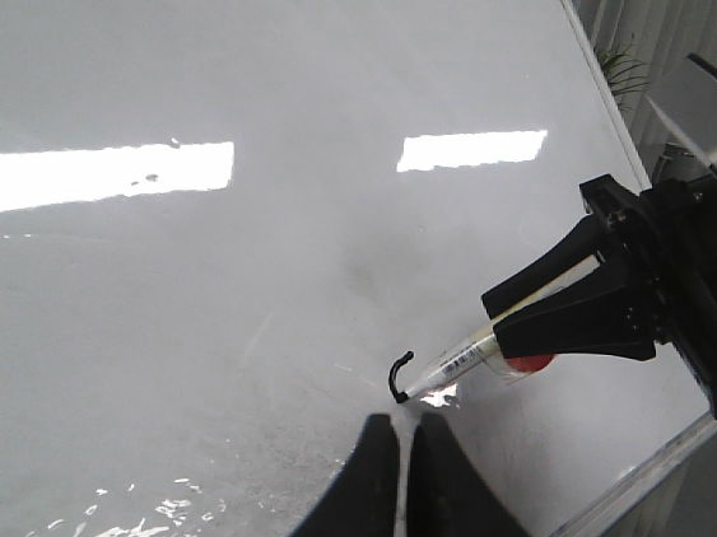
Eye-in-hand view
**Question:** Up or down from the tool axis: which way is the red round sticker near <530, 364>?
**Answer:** Down

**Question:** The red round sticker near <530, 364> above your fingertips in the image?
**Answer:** Yes

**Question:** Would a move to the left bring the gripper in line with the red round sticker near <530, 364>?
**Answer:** No

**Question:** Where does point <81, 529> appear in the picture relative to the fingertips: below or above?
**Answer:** Below

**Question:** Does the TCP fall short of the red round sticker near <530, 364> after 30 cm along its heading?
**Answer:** No

